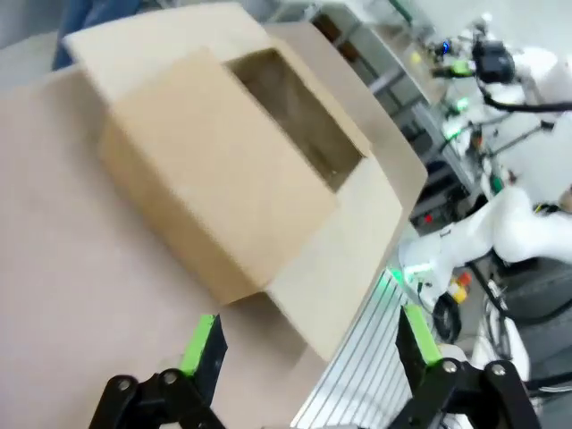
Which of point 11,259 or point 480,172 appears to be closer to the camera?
point 11,259

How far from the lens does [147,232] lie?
0.367 m

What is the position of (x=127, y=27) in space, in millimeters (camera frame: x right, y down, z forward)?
(-208, -251, 336)

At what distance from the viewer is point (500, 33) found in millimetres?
2080

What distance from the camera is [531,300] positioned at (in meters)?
2.548

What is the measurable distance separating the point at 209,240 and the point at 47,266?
0.616 ft

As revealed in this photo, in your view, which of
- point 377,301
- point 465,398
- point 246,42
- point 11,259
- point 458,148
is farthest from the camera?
point 458,148

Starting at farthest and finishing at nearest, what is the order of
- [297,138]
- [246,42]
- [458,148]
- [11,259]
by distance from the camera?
[458,148] > [297,138] > [246,42] > [11,259]

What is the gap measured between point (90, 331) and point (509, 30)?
3.301 meters

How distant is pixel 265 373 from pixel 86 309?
0.234 m

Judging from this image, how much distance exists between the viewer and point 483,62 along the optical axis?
18.10 inches

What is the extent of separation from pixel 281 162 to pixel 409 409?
0.288 metres

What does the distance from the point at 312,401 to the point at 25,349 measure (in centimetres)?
50.5

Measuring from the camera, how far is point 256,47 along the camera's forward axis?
47.0cm

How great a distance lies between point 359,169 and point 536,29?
2920mm

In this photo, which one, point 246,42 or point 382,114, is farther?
point 382,114

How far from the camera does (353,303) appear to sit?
41.2 cm

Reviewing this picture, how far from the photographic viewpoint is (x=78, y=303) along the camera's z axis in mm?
290

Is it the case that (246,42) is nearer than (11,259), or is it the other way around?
(11,259)

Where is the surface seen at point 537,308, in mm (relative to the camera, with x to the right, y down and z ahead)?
(2515, 894, 2457)

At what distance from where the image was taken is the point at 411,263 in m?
0.847

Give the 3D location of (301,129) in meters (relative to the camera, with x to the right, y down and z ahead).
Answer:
(0.030, -0.171, 0.600)

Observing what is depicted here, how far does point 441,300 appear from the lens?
0.918 metres
